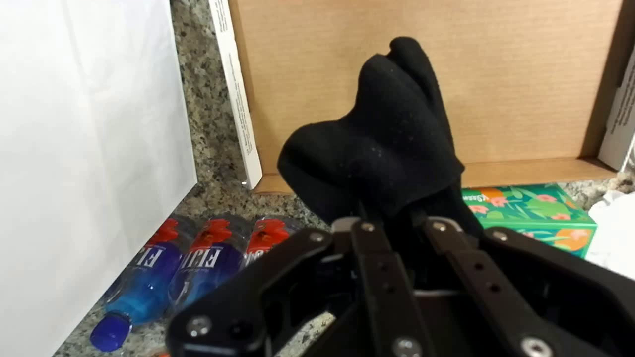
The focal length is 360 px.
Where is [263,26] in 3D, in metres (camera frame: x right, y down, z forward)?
(-0.058, -0.156, 0.371)

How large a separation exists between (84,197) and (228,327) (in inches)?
9.76

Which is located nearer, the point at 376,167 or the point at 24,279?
the point at 376,167

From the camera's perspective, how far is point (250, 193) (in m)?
0.477

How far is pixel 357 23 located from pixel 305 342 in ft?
1.205

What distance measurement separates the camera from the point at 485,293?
0.088 meters

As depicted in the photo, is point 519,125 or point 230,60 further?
point 519,125

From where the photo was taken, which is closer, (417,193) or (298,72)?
(417,193)

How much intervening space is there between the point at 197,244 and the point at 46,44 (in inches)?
10.25

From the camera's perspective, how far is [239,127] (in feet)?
1.275

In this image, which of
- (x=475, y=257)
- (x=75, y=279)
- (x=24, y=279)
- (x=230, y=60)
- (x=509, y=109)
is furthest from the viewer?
(x=509, y=109)

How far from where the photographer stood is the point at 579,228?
0.367 metres

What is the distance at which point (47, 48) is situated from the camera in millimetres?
236

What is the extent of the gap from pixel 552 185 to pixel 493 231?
1.200 feet

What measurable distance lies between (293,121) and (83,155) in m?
0.213

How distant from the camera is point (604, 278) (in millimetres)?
100

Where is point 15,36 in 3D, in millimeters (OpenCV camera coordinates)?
(-179, -84, 214)

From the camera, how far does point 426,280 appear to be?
13.3 cm

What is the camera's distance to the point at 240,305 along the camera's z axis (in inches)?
3.54

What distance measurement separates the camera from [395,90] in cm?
15.1

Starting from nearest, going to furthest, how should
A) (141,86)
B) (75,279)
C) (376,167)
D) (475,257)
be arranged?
(475,257), (376,167), (75,279), (141,86)

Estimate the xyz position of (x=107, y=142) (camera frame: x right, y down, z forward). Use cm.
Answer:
(-17.3, -3.0, 29.6)

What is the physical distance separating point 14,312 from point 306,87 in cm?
30.7
